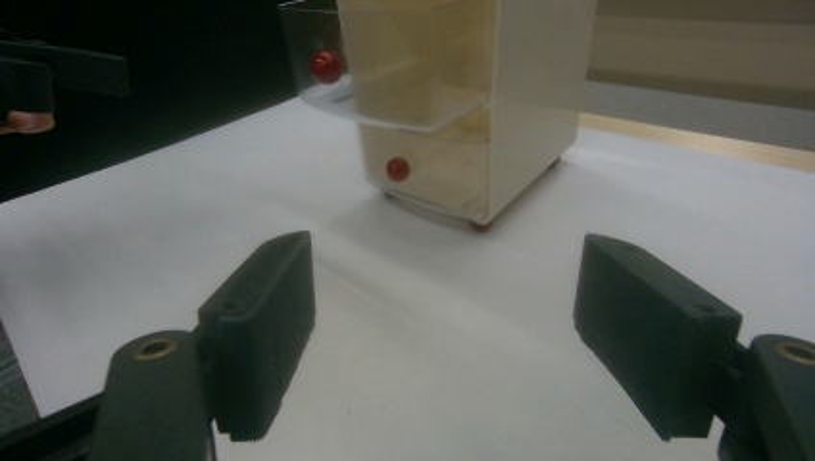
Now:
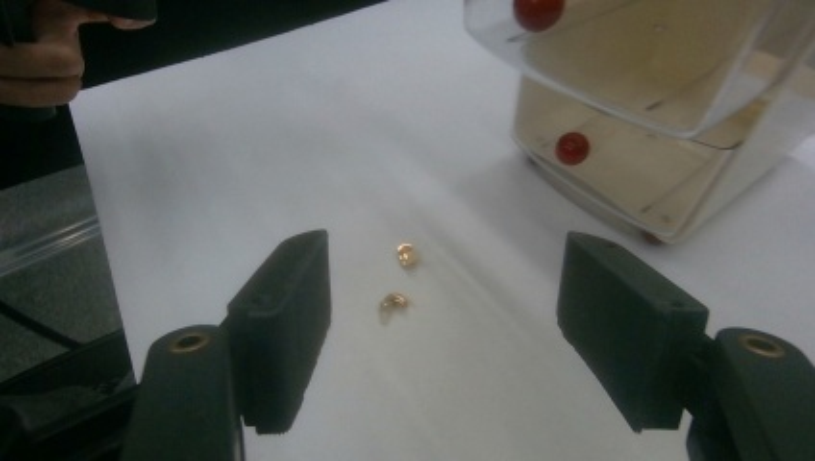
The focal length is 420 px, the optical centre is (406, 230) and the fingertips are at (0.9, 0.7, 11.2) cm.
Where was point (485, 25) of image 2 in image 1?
[317, 95]
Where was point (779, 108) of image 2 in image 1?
[497, 107]
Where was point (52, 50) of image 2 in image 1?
out of view
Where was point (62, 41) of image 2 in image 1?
out of view
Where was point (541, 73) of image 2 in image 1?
[368, 117]
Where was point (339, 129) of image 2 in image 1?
[229, 205]
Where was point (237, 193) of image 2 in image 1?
[138, 265]
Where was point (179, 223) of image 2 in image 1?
[83, 298]
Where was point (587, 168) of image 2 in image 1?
[416, 184]
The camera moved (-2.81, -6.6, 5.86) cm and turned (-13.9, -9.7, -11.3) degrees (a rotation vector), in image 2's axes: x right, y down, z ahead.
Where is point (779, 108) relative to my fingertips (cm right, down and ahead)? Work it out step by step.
Same point in image 1: (497, 107)
Lens distortion: small
Without the rotation = (497, 107) rotated by (13.9, 9.7, 11.3) degrees = (628, 6)
Disparity in x = 628 - 779 = -151 px
Pixels from centre = 628 - 406 = 222 px
Depth = (focal length × move right - pixels from centre × move ahead) / disparity = (420 × (-2.81) - 222 × 5.86) / (-151) = (-1180.2 - 1300.92) / (-151) = -2481.12 / (-151) = 16.4 cm
Right of the camera = (x - centre x) × depth / focal length = (779 - 406) × 16.4 / 420 = 14.6 cm
Down from the camera = (y - centre y) × depth / focal length = (108 - 230) × 16.4 / 420 = -4.8 cm
Offset = (right, down, depth) - fingertips = (14.6, -4.8, 16.4) - (0.9, 0.7, 11.2) = (13.7, -5.5, 5.2) cm
Would the fingertips close on that exact spot? no
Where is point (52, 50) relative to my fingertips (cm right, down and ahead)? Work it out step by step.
Same point in image 1: out of view, so can't triangulate
Depth by eye ≈ 21.0 cm
Right of the camera ≈ -17.9 cm
Down from the camera ≈ -9.1 cm
Offset = (right, down, depth) - fingertips = (-17.9, -9.1, 21.0) - (0.9, 0.7, 11.2) = (-18.8, -9.8, 9.8) cm
Would the fingertips close on that exact spot? no
